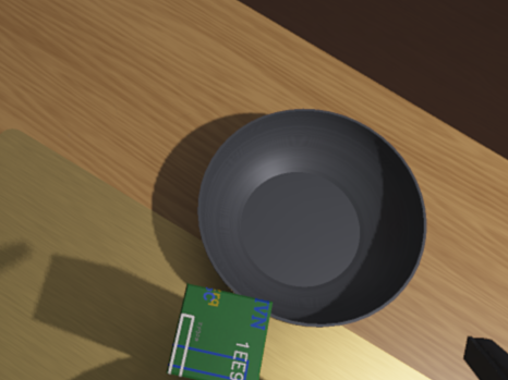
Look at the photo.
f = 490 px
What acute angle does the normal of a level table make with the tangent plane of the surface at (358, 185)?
55°
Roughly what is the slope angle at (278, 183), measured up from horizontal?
0°
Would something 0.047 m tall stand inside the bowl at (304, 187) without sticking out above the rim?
No
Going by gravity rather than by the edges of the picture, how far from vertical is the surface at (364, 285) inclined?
49°
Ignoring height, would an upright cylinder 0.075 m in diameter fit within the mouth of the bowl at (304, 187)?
Yes
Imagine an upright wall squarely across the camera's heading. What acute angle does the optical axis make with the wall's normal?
68°
